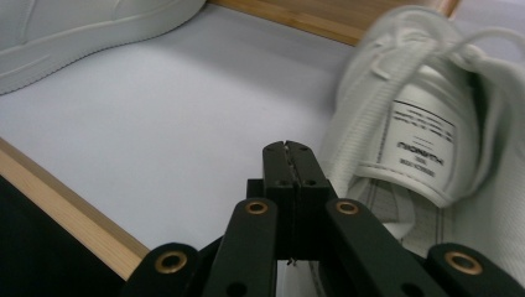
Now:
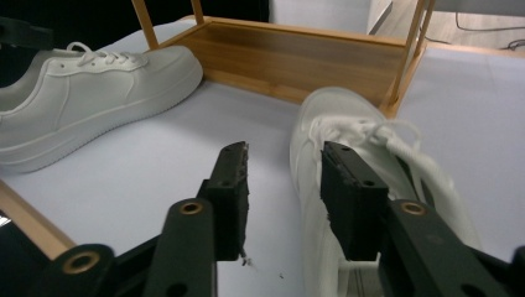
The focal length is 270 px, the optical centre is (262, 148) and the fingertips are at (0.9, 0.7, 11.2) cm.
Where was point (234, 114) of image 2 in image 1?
[248, 44]
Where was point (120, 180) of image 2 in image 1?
[114, 111]
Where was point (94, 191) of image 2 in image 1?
[82, 122]
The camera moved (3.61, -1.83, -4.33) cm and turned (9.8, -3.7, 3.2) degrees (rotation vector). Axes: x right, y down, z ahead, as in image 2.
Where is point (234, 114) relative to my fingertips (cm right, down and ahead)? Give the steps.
Match in image 1: (248, 44)
Lens distortion: small
Without the rotation = (248, 44) rotated by (-9.8, 3.7, -3.2) degrees = (261, 95)
Parallax in x = 261 - 234 = 27 px
Pixels from centre = 261 - 262 = -1 px
Depth = (focal length * move right - pixels from centre * move ahead) / parallax = (270 * 3.61 - (-1) * (-4.33)) / 27 = (974.7 - 4.33) / 27 = 970.37 / 27 = 35.9 cm
Right of the camera = (x - centre x) * depth / focal length = (234 - 262) * 35.9 / 270 = -3.7 cm
Down from the camera = (y - centre y) * depth / focal length = (114 - 148) * 35.9 / 270 = -4.5 cm
From the fingertips = (right, down, depth) - fingertips = (-3.7, -4.5, 35.9) - (0.9, 0.7, 11.2) = (-4.6, -5.2, 24.7) cm
Between the fingers? no
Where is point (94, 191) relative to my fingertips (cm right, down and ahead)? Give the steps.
Match in image 1: (82, 122)
Lens distortion: small
Without the rotation = (82, 122) rotated by (-9.8, 3.7, -3.2) degrees = (106, 178)
Parallax in y = 178 - 191 = -13 px
Pixels from centre = 178 - 148 = 30 px
Depth = (focal length * move down - pixels from centre * move ahead) / parallax = (270 * (-1.83) - 30 * (-4.33)) / (-13) = (-494.1 - (-129.9)) / (-13) = -364.2 / (-13) = 28.0 cm
Right of the camera = (x - centre x) * depth / focal length = (94 - 262) * 28.0 / 270 = -17.4 cm
Down from the camera = (y - centre y) * depth / focal length = (191 - 148) * 28.0 / 270 = 4.5 cm
From the fingertips = (right, down, depth) - fingertips = (-17.4, 4.5, 28.0) - (0.9, 0.7, 11.2) = (-18.3, 3.8, 16.8) cm
Between the fingers? no
